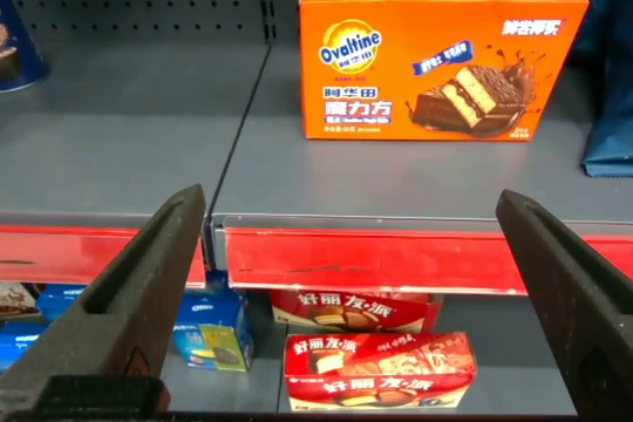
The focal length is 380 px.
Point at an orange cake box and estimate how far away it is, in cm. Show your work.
Position in the image: (428, 69)
Endpoints: (303, 70), (559, 70)
Size in the image = 559 - 303 = 256 px
Physical size ≈ 17.5 cm
Depth = focal length * physical size / size in the image = 380 * 17.5 / 256 = 26.0 cm
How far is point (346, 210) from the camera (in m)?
0.25
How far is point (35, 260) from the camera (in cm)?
25.3
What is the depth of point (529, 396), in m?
0.55
